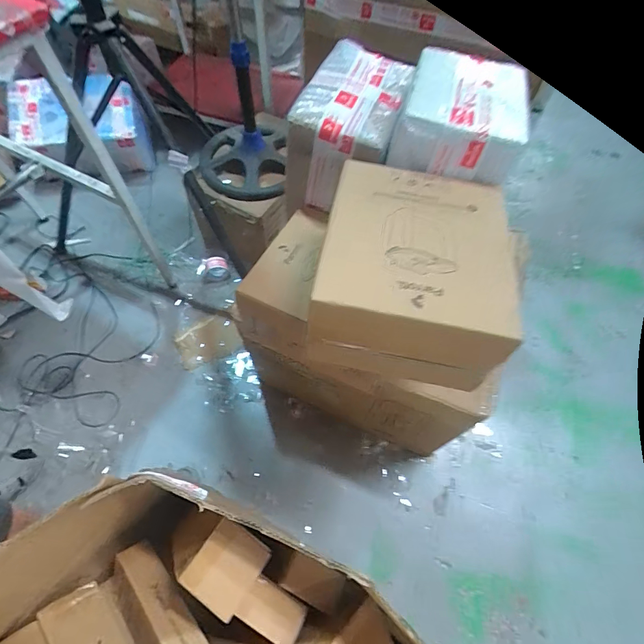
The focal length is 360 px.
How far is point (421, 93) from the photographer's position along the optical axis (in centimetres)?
63.8

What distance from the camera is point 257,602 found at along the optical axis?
1.706 ft

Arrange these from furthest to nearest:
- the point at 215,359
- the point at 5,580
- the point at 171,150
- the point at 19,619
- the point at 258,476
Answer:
the point at 215,359 > the point at 258,476 > the point at 171,150 > the point at 19,619 > the point at 5,580

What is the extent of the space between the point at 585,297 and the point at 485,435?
2.450ft

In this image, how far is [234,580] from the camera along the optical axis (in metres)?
0.489

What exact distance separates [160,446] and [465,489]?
0.947 meters

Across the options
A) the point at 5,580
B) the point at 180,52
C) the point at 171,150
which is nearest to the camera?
the point at 5,580

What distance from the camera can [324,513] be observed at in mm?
1068

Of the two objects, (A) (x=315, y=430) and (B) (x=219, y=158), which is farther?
(B) (x=219, y=158)

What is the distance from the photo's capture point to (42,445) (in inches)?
43.40

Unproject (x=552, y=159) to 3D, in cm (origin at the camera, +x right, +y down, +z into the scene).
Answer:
(110.0, -77.8, 172.2)

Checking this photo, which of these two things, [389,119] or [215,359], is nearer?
[389,119]

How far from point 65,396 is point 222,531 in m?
0.990

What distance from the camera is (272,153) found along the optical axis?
4.183ft

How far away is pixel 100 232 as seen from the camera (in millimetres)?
1517

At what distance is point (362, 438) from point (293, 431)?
0.220 metres

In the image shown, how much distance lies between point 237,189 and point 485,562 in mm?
1389

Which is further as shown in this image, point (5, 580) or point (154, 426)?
point (154, 426)

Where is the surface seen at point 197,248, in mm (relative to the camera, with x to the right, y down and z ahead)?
(-511, -303, 1481)

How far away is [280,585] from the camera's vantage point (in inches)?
20.70

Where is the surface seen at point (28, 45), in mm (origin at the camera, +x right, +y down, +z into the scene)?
(-578, -545, 709)

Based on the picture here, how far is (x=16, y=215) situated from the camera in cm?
157.9

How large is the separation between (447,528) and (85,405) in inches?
46.86
